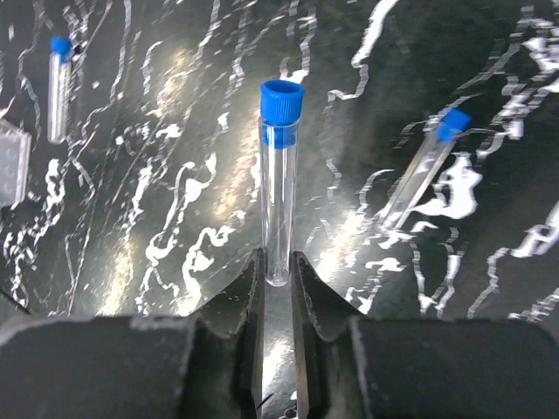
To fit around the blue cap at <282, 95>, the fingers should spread 12 mm.
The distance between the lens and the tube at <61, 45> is 272 mm.
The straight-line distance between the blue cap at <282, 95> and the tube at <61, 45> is 270 mm.
